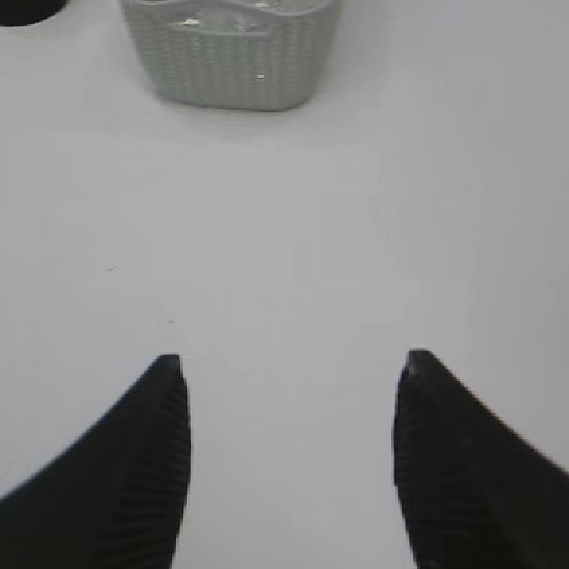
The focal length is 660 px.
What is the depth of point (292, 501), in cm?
32.1
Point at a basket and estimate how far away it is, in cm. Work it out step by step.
Pixel: (233, 63)
Endpoints: (127, 23), (338, 23)
Span in the image = 338 − 127 = 211 px
Actual span ≈ 13.9 cm
Depth = focal length × actual span / span in the image = 660 × 13.9 / 211 = 43.5 cm
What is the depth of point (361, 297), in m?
0.39
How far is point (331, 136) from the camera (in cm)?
47.3
